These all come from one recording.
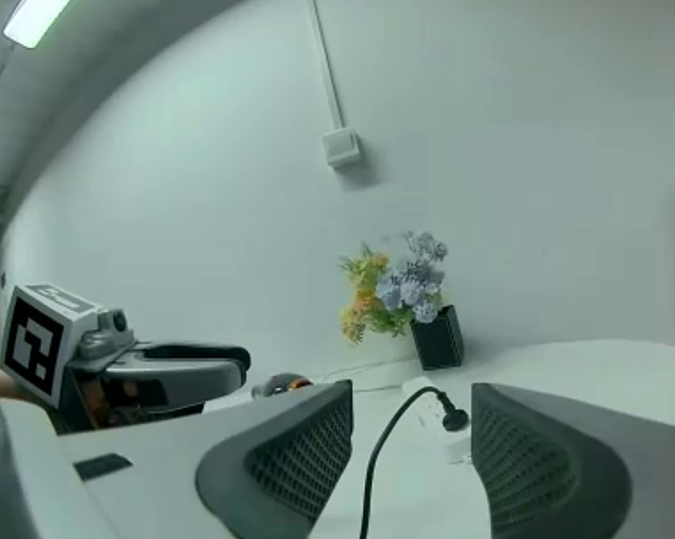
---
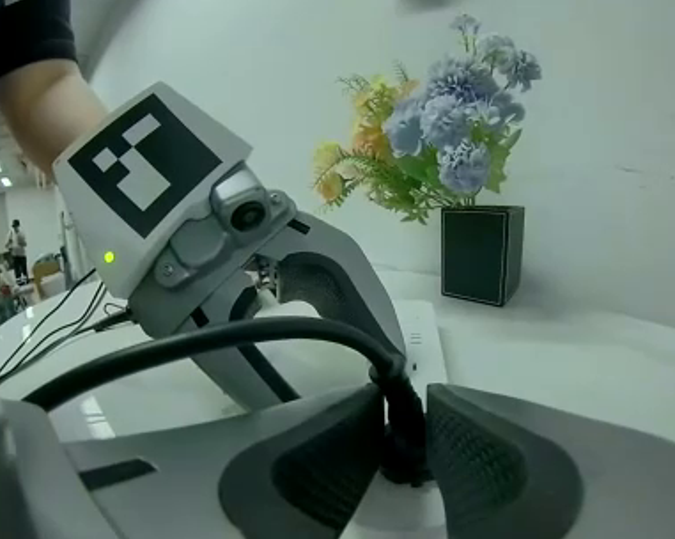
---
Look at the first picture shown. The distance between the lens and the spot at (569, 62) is 49.2 cm.
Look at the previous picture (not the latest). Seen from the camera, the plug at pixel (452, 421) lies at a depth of 30.2 cm.
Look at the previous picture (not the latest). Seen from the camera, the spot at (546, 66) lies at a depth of 52.0 cm.
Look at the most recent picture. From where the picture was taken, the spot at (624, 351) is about 15.6 cm away.
